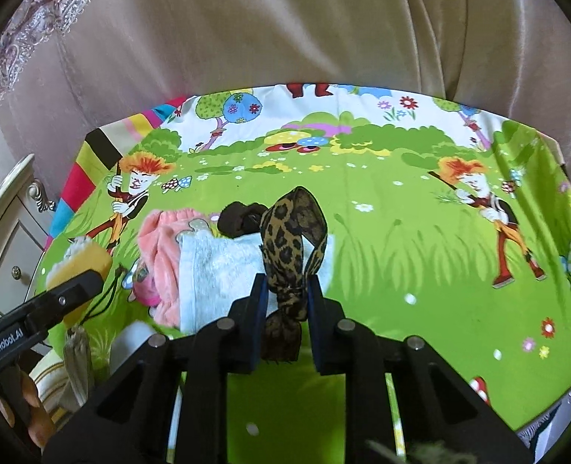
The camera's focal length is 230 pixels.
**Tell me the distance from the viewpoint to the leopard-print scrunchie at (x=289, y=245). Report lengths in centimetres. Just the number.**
11.9

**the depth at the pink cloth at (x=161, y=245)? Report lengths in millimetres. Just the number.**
191

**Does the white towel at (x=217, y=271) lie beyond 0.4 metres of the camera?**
No.

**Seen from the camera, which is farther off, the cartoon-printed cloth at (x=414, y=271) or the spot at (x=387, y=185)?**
spot at (x=387, y=185)

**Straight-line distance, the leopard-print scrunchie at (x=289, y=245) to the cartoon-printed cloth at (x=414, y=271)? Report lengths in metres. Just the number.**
0.155

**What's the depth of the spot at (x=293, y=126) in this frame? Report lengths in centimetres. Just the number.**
45.0

